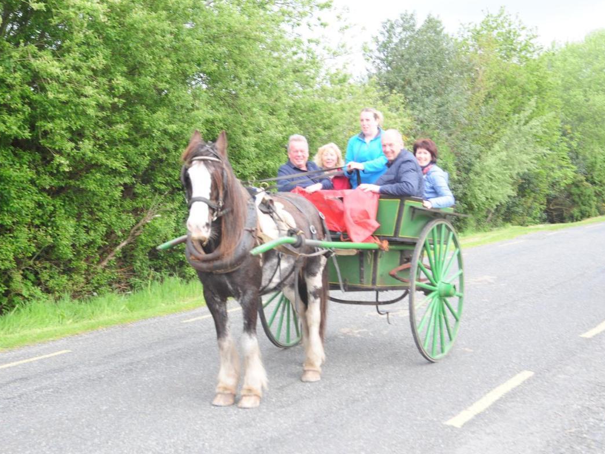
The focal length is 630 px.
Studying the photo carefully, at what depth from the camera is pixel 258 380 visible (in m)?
4.97

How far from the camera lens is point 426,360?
248 inches

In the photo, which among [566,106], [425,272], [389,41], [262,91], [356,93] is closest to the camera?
[425,272]

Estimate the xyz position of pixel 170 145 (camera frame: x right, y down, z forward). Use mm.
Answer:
(-2259, -1391, 10713)

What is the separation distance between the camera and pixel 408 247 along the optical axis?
6405 mm

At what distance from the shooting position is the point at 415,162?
6193 millimetres

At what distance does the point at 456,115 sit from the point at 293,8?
1225 centimetres

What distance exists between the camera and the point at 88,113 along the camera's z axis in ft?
29.3

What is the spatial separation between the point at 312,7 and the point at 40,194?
787 cm

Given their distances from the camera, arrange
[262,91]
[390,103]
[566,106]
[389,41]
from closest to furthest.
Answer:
1. [262,91]
2. [390,103]
3. [389,41]
4. [566,106]

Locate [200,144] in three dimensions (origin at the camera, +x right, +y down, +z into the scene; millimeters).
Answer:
(-739, -600, 4569)

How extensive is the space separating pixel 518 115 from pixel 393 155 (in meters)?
23.8

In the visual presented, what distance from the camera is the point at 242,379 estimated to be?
558 cm

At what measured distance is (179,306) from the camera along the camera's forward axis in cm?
947

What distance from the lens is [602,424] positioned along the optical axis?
15.3ft

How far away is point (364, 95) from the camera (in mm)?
18537

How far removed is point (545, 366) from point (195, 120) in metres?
6.93

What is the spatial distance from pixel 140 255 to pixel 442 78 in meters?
17.2

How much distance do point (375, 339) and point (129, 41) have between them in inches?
230

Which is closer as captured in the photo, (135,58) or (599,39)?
(135,58)

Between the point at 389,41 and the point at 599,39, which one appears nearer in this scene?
the point at 389,41

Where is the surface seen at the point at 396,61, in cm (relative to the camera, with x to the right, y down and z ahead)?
(367, -649, 2503)
